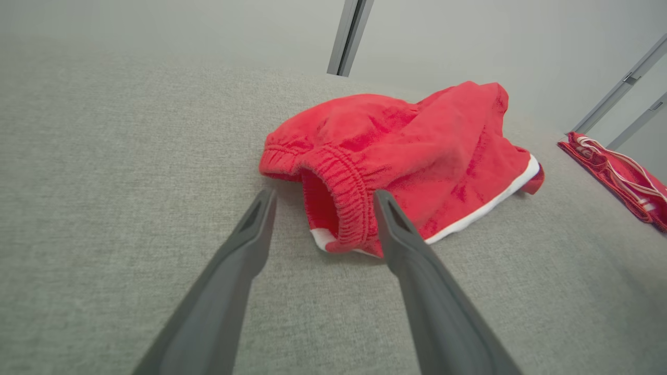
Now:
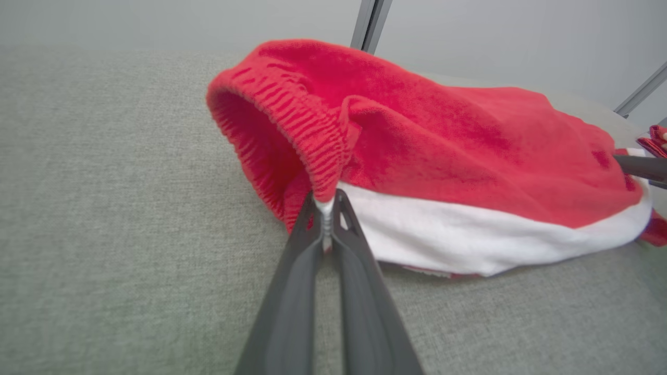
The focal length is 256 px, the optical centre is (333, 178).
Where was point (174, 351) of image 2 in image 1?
[164, 206]
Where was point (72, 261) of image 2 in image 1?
[100, 159]
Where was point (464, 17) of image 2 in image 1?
[425, 45]
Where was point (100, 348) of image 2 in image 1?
[117, 200]
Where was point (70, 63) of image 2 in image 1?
[92, 51]
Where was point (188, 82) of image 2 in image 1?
[185, 70]
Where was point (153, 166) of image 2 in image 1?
[157, 116]
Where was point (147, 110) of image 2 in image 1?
[153, 84]
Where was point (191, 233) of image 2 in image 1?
[180, 153]
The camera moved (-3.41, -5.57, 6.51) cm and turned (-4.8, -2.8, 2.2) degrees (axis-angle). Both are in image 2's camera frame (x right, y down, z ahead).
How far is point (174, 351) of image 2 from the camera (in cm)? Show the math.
Same point in image 1: (164, 206)
Lens distortion: too large to triangulate
Estimated depth ≈ 9.0 cm
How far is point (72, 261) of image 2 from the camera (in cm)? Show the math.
Same point in image 1: (100, 159)
Lens distortion: too large to triangulate
Estimated depth ≈ 10.2 cm
